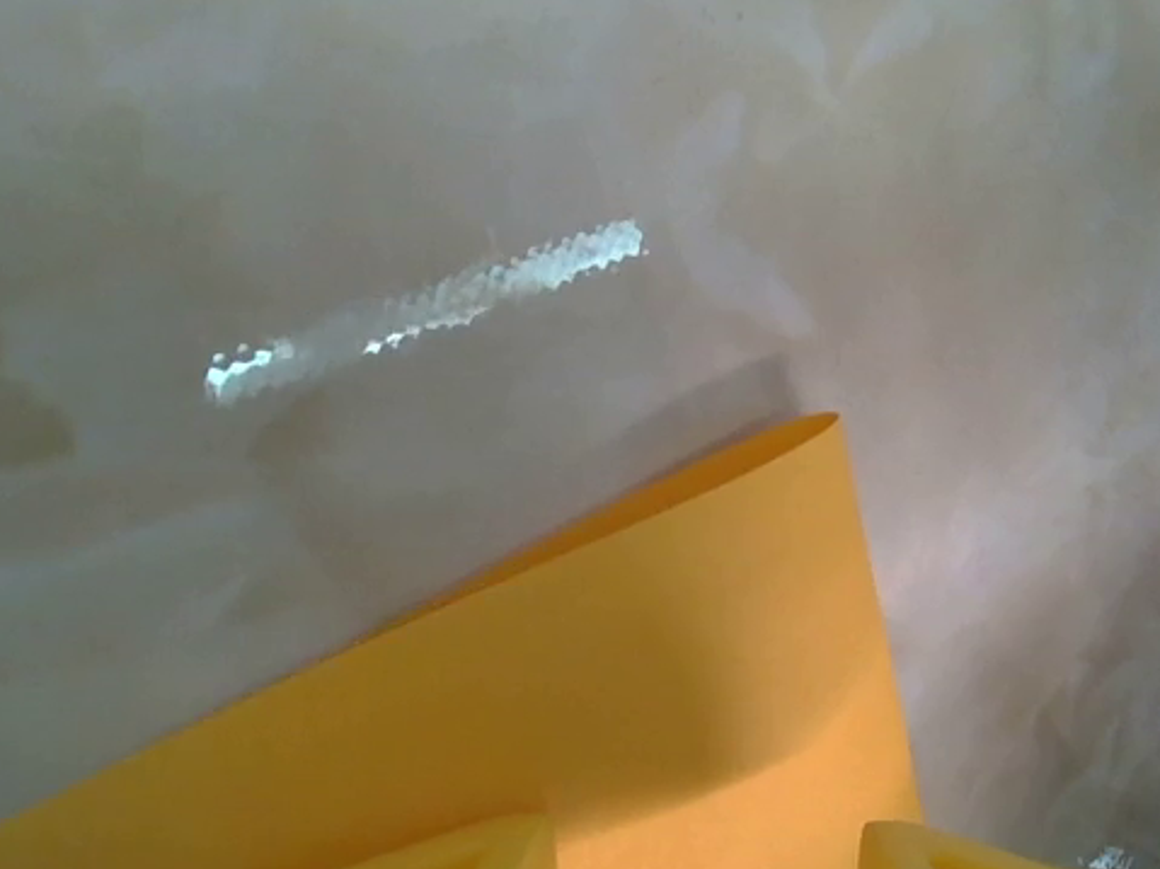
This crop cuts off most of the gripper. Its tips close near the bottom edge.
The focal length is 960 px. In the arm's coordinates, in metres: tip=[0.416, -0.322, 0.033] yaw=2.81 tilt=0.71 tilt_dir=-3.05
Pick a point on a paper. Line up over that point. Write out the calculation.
Paper: pixel (664, 678)
Going straight down, the gripper lands at: (656, 827)
Gap right in the picture ≈ 0.000 m
Gap up in the picture ≈ 0.017 m
Picture right, in the arm's axes = (cos(yaw), sin(yaw)) = (cos(2.81), sin(2.81)) = (-0.946, 0.326)
Picture up, in the arm's axes = (-sin(yaw), cos(yaw)) = (-0.326, -0.946)
Move = gap right × picture right + gap up × picture up = 0.000 × (-0.946, 0.326) + 0.017 × (-0.326, -0.946) = (-0.006, -0.016) m
New position = tip + move = (0.416, -0.322) + (-0.006, -0.016) = (0.410, -0.338) m
Distance to move = √((-0.006)² + (-0.016)²) = 0.017 m
Lined up before the move (within 0.02 m)? 0.017 < 0.02, so yes
